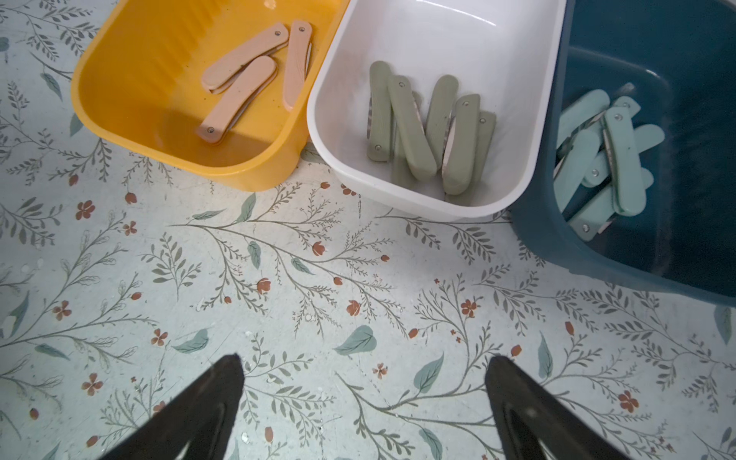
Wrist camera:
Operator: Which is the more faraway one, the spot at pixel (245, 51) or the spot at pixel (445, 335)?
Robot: spot at pixel (245, 51)
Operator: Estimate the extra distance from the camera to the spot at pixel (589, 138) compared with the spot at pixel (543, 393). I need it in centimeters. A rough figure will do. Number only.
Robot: 16
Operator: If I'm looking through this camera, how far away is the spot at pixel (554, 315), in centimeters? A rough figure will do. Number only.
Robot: 22
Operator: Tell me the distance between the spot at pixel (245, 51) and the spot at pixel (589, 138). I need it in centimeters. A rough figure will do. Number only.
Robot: 33
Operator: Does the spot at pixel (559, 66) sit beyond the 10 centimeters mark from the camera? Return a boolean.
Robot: True
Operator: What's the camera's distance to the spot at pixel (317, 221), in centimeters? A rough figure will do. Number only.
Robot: 23
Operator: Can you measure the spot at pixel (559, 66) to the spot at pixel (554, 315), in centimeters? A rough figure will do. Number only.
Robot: 19
